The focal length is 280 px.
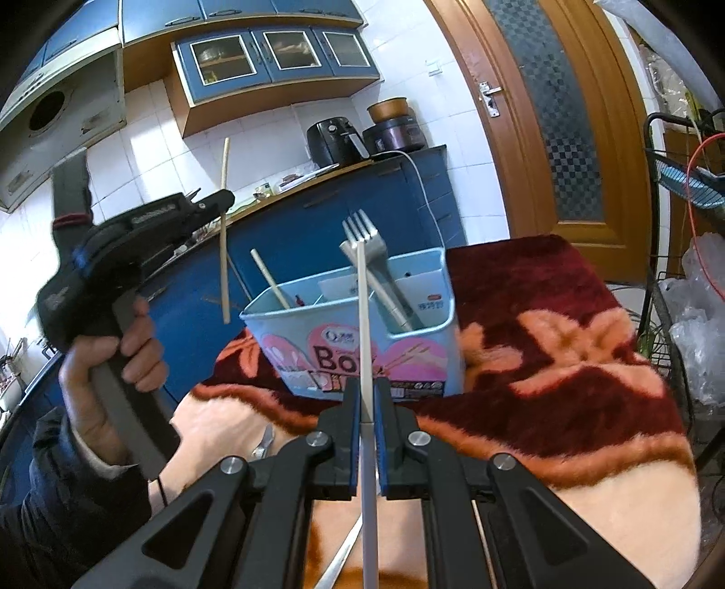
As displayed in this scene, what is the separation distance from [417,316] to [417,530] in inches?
6.85

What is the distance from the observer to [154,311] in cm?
60.1

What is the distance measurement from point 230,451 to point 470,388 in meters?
0.24

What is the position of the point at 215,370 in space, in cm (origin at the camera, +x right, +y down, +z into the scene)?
(-25.1, 9.4, 41.7)

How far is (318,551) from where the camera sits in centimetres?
13.3

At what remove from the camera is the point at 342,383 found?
243 mm

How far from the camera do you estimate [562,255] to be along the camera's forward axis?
32.2 centimetres

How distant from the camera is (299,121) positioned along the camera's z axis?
124.2cm

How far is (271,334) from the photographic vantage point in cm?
24.0

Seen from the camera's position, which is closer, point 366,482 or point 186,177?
point 366,482

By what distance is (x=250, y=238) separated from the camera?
0.76 m

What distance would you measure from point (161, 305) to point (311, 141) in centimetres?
100.3

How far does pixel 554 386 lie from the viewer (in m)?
0.17

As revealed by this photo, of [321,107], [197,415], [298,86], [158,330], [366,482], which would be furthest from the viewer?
[321,107]

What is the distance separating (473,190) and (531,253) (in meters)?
1.19

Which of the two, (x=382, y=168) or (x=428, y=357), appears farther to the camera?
(x=382, y=168)

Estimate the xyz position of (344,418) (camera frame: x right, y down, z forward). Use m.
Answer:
(-0.006, 0.035, 0.088)
